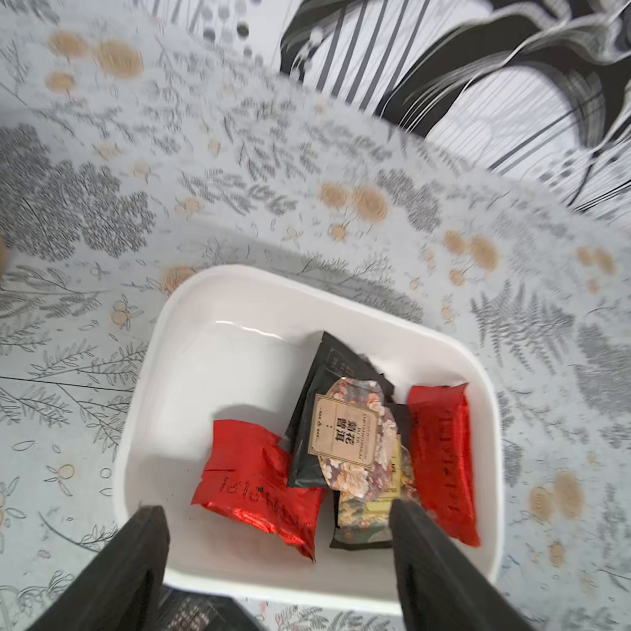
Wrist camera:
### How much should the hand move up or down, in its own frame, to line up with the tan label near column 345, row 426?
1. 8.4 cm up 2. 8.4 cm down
2

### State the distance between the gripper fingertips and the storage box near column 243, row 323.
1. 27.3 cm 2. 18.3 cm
2

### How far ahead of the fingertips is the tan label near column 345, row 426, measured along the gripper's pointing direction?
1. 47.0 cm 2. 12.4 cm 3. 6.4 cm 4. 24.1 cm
2

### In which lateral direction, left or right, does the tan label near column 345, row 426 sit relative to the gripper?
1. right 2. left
1

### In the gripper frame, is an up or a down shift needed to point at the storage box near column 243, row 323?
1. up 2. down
2

